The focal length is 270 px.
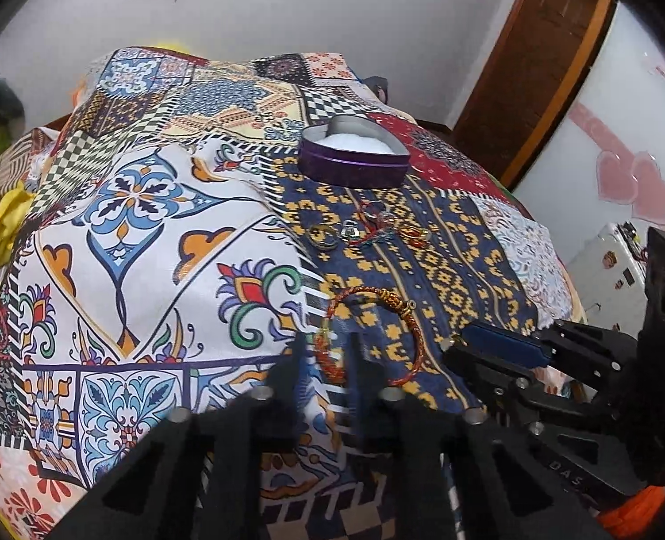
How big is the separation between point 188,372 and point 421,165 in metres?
0.291

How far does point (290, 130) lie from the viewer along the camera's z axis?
278 millimetres

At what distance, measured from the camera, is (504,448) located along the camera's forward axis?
0.158ft

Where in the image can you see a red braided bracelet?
[367, 334]

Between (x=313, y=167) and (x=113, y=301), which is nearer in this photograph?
(x=113, y=301)

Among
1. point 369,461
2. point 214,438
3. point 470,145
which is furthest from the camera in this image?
point 470,145

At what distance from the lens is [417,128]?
350mm

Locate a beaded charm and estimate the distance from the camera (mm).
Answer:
(374, 235), 193 mm

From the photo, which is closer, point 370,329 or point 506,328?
point 370,329

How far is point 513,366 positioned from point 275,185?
20.6 cm

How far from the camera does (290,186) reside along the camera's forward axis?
0.213 m

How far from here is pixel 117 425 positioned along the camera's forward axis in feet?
0.255

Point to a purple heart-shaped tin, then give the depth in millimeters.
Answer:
(353, 155), 205 millimeters

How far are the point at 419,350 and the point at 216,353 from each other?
10.5cm

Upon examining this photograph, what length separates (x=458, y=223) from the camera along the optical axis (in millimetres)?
221

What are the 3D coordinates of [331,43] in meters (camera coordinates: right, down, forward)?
(0.001, -1.236, 1.098)

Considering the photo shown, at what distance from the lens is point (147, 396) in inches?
3.54

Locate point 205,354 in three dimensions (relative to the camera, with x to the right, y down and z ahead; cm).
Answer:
(-5.6, 3.7, 10.6)

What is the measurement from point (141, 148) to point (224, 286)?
0.532 feet

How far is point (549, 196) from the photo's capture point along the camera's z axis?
85.0 cm
